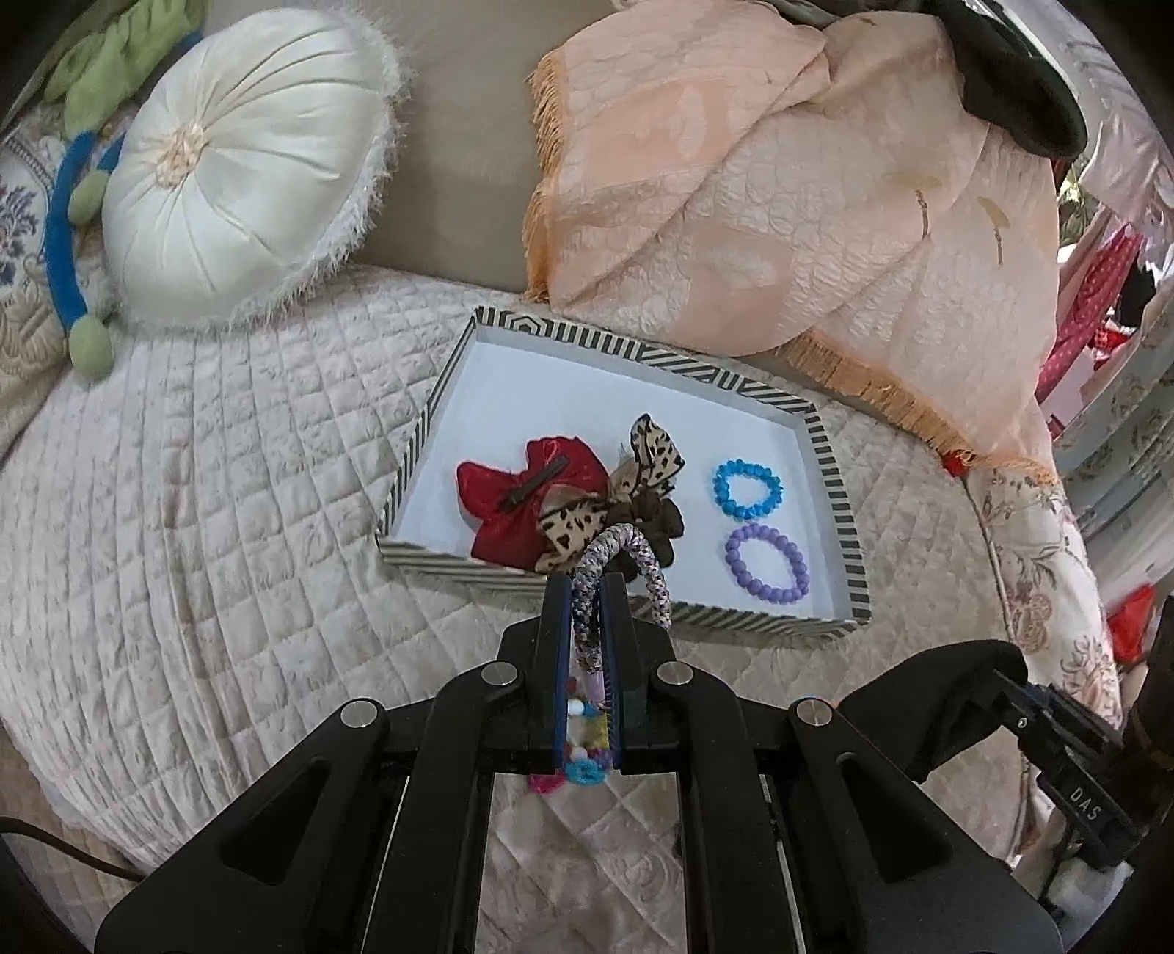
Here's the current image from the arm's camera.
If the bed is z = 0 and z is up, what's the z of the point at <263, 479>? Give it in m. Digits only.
0.000
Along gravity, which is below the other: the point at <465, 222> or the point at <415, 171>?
point at <465, 222>
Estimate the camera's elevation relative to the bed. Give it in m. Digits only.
0.248
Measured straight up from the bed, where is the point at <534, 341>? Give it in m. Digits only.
0.018
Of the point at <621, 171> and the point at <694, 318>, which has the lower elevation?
point at <694, 318>
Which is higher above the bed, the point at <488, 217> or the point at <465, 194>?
point at <465, 194>
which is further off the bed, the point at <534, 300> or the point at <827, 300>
point at <827, 300>
